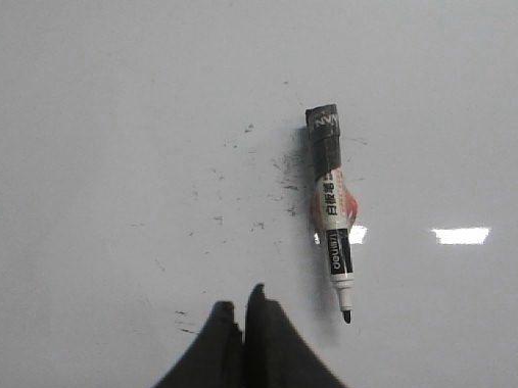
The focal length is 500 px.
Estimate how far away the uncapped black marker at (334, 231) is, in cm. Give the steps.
Real size ≈ 13.9 cm
Edge pixels: (322, 106), (343, 317)
Size in pixels = √((343 - 322)² + (317 - 106)²) = 212 px
Distance from the camera = focal length · real size / size in pixels = 500 · 13.9 / 212 = 32.8 cm
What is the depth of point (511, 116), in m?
0.349
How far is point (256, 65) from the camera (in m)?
0.372
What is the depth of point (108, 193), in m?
0.373
